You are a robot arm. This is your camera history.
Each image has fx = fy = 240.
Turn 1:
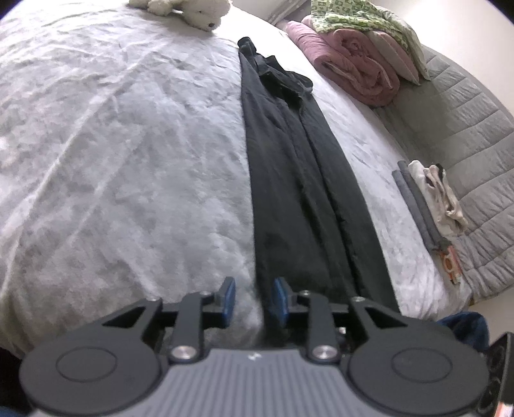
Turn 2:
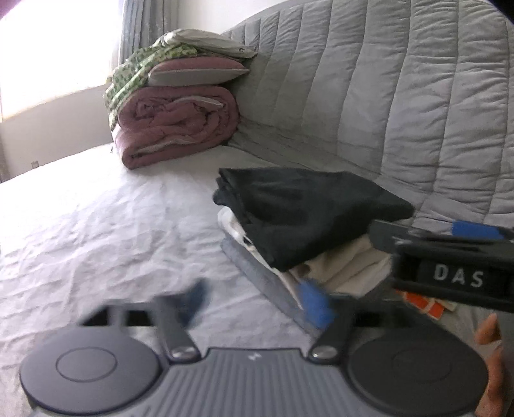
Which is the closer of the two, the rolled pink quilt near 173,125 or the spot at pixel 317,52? spot at pixel 317,52
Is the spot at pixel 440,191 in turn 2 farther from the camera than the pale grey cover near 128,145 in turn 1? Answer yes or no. Yes.
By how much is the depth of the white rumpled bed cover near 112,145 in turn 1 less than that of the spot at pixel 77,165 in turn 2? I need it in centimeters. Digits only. 76.4
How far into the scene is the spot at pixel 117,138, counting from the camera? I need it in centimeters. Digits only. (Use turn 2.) 88.8
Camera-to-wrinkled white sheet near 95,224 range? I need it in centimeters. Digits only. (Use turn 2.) 49.2
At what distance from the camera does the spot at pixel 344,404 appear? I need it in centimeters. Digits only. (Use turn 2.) 4.0
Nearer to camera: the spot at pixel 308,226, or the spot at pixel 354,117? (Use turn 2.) spot at pixel 308,226
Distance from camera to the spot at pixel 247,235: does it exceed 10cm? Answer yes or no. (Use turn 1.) Yes.
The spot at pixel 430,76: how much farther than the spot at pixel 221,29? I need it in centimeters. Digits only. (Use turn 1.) 34.6
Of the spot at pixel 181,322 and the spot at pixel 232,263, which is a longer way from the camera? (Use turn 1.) spot at pixel 232,263
